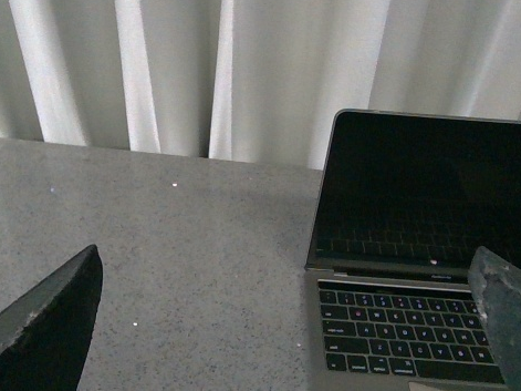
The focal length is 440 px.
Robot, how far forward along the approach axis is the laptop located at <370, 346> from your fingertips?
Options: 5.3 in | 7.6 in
7.6 in
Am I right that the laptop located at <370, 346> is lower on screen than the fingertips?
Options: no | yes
yes
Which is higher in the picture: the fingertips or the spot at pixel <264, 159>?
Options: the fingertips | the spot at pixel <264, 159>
the spot at pixel <264, 159>
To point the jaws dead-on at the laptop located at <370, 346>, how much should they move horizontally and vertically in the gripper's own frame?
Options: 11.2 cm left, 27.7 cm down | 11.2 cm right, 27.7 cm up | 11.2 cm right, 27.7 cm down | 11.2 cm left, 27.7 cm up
11.2 cm right, 27.7 cm down
